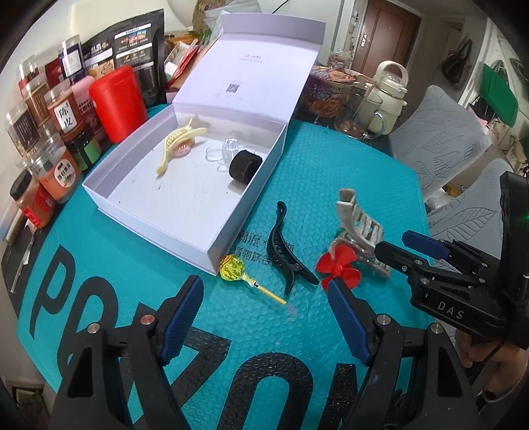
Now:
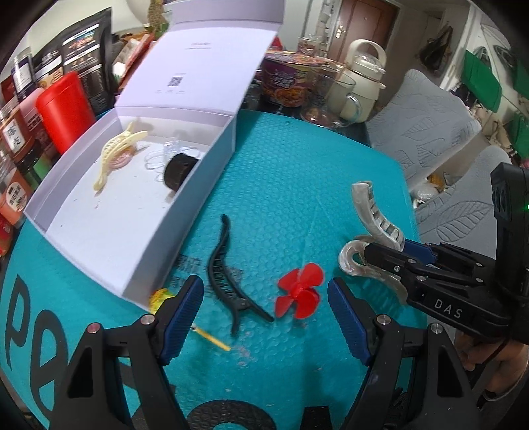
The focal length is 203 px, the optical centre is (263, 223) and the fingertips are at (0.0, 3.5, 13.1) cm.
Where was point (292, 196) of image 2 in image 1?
[331, 193]
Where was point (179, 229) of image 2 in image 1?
[244, 211]
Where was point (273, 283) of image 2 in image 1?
[317, 257]
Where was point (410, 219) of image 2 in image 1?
[423, 223]
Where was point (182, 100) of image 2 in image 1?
[239, 105]
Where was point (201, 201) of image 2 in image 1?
[259, 190]
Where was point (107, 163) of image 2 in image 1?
[169, 152]
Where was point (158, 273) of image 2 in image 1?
[226, 244]
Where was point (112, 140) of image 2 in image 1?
[174, 132]
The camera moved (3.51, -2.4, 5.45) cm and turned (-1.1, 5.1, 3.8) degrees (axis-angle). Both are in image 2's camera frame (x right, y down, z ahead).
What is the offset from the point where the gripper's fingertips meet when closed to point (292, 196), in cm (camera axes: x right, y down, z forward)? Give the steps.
Match in image 1: (331, 193)
Lens distortion: too large to triangulate
Estimated depth ~ 23.3 cm
Right of the camera = (x - centre x) * depth / focal length = (292 - 263) * 23.3 / 203 = 3.3 cm
Down from the camera = (y - centre y) * depth / focal length = (196 - 223) * 23.3 / 203 = -3.1 cm
From the fingertips = (right, down, depth) - fingertips = (3.3, -3.1, 23.3) - (0.0, 3.5, 13.1) = (3.3, -6.6, 10.2) cm
Would the fingertips close on that exact spot? no
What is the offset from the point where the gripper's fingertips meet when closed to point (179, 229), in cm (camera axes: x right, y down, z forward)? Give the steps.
Match in image 1: (244, 211)
Lens distortion: too large to triangulate
Estimated depth ~ 17.3 cm
Right of the camera ~ -7.6 cm
Down from the camera ~ 0.5 cm
From the fingertips = (right, down, depth) - fingertips = (-7.6, 0.5, 17.3) - (0.0, 3.5, 13.1) = (-7.6, -3.0, 4.2) cm
Would the fingertips close on that exact spot? no
